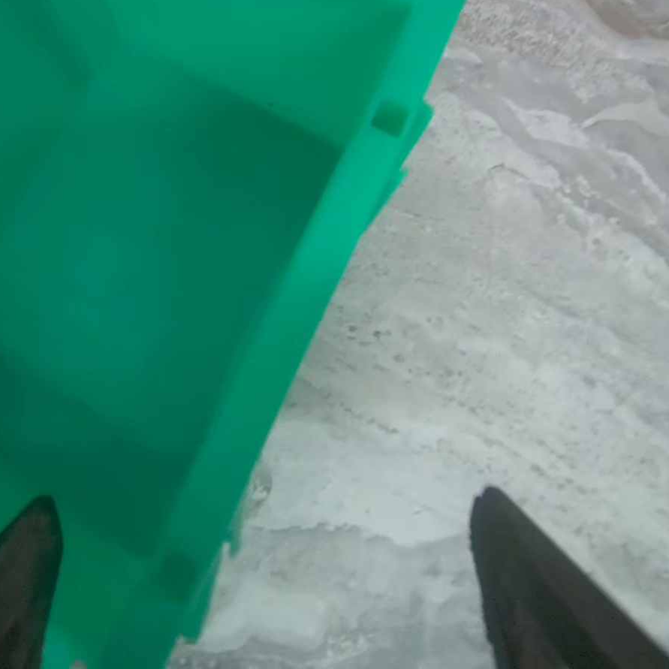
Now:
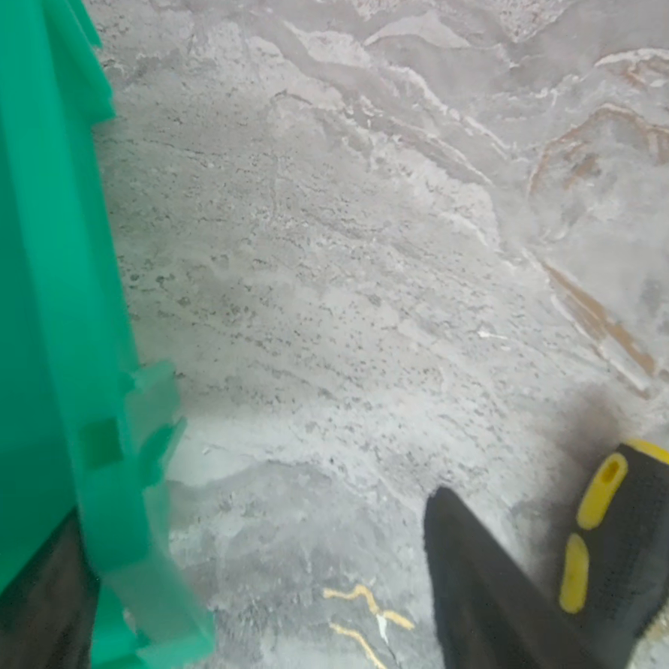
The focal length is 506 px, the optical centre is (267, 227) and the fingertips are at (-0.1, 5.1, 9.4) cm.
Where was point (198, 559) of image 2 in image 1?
[405, 620]
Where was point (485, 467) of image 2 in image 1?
out of view
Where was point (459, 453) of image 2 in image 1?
out of view
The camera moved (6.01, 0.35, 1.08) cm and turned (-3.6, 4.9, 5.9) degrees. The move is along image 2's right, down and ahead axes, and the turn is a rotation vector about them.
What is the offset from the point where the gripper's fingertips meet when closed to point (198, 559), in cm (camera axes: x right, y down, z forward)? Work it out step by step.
Same point in image 1: (405, 620)
Lens distortion: small
Corrected for the turn = (405, 620) rotated by (3.6, -4.9, -5.9) degrees = (390, 551)
Disparity in x = 390 - 198 = 192 px
Pixels from centre = 390 - 267 = 123 px
Depth = (focal length * move right - pixels from centre * move ahead) / disparity = (506 * 6.01 - 123 * 1.08) / 192 = (3041.06 - 132.84) / 192 = 2908.22 / 192 = 15.1 cm
Right of the camera ~ -2.1 cm
Down from the camera ~ 9.2 cm
Offset = (right, down, depth) - fingertips = (-2.1, 9.2, 15.1) - (-0.1, 5.1, 9.4) = (-2.0, 4.1, 5.7) cm
Would closing now pinch that exact spot? no
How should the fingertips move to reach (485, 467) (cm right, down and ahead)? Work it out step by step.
Same point in image 1: out of view, so can't triangulate
Depth by eye ~ 15.9 cm
Right of the camera ~ 6.9 cm
Down from the camera ~ 7.1 cm
Offset = (right, down, depth) - fingertips = (6.9, 7.1, 15.9) - (-0.1, 5.1, 9.4) = (7.0, 2.0, 6.5) cm
Would closing now pinch that exact spot? no
